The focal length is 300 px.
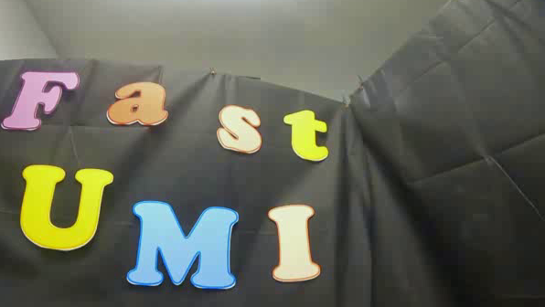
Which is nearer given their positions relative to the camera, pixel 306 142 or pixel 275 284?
pixel 275 284

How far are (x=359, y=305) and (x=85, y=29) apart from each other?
294.2cm

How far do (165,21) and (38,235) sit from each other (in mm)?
2132

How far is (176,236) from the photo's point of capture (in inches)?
30.07

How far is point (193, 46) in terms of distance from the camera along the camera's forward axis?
230.0cm

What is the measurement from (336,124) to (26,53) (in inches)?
94.95

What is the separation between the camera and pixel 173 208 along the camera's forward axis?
809 millimetres

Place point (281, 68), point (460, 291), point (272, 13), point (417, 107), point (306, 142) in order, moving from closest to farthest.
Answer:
point (460, 291) < point (417, 107) < point (306, 142) < point (272, 13) < point (281, 68)

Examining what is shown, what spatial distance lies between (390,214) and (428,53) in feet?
2.042

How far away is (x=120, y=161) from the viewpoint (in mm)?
853

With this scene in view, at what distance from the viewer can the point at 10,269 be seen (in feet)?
1.782

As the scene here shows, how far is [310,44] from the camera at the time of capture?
7.373 ft

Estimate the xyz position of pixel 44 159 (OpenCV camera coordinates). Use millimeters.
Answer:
(-718, -25, 767)

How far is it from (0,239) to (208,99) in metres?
0.898

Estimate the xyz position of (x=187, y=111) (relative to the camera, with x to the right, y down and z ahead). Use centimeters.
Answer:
(-29.2, -18.2, 103.0)

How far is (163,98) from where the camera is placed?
1045mm

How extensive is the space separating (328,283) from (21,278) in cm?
90.3

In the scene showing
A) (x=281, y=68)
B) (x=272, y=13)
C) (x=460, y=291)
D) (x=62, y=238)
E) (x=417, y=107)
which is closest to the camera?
(x=460, y=291)

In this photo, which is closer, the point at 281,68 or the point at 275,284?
the point at 275,284

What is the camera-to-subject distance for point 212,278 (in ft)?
2.381

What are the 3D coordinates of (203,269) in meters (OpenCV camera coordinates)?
(-0.181, 0.357, 0.732)

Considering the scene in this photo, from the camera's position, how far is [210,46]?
229.8 cm

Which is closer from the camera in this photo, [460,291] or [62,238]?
[460,291]
